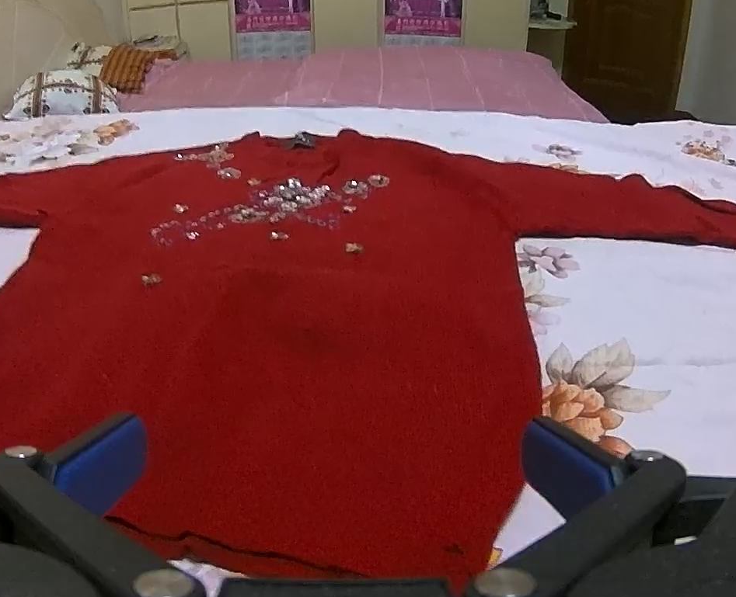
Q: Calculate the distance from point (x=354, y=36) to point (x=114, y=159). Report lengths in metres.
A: Approximately 2.42 meters
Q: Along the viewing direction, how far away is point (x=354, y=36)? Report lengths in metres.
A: Approximately 2.77 meters
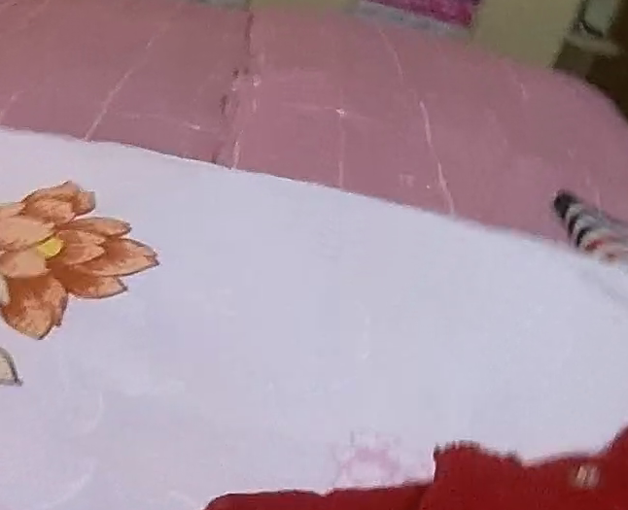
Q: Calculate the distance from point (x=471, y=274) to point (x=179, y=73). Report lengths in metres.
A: Approximately 1.13 meters
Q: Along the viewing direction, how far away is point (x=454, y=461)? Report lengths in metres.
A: Approximately 0.19 meters
